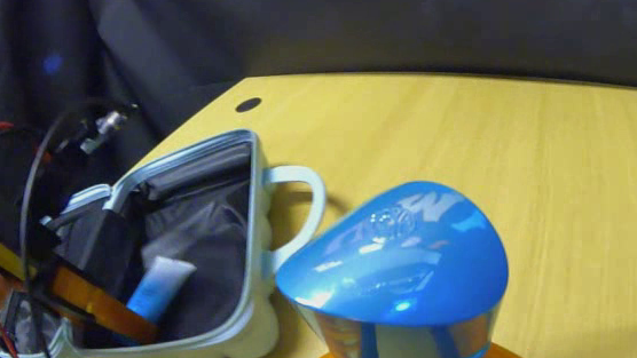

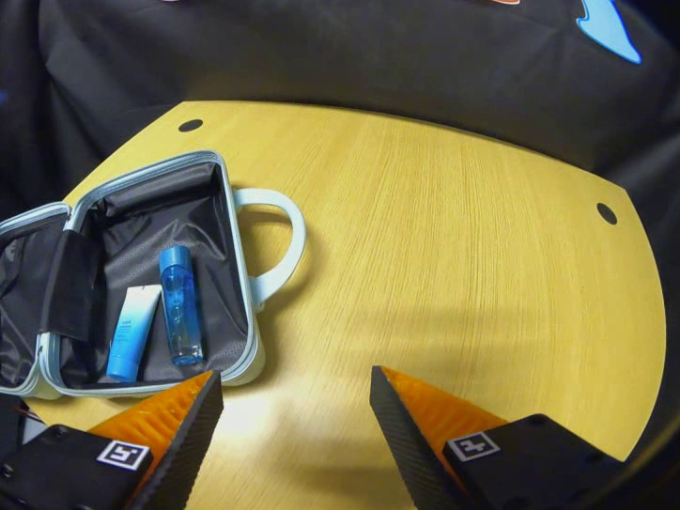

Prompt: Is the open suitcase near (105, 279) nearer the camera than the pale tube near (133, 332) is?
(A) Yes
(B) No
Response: B

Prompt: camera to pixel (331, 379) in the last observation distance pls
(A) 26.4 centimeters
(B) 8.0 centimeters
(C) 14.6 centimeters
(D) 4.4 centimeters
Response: A

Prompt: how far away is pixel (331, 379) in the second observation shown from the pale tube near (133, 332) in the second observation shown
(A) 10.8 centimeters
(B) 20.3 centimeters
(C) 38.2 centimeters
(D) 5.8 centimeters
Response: B

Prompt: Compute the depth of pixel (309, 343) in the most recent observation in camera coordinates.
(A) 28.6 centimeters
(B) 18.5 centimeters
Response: A

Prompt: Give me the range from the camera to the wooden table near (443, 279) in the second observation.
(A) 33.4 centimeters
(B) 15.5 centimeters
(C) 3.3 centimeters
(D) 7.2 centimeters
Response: A

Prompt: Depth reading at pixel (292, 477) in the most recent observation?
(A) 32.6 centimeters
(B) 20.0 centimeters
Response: B

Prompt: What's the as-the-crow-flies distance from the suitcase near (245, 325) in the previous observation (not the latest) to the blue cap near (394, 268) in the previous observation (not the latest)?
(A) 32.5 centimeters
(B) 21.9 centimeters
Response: B

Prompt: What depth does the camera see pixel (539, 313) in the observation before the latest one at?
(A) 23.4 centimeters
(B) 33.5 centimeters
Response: A

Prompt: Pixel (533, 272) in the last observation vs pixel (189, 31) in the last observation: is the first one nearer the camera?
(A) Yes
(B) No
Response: A

